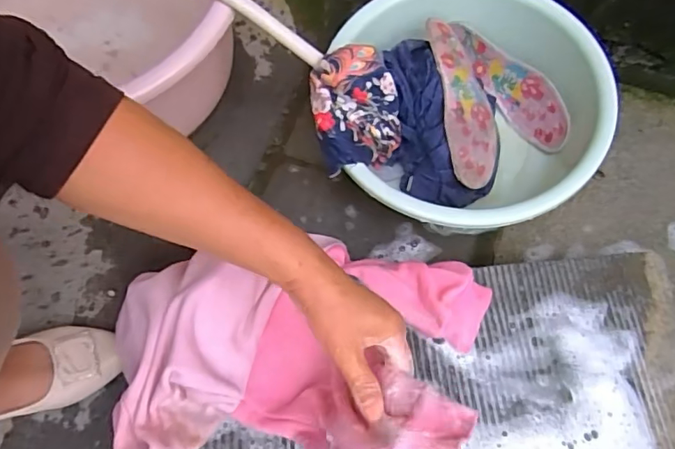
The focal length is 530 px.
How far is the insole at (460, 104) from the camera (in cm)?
67.6
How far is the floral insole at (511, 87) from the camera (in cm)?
73.1
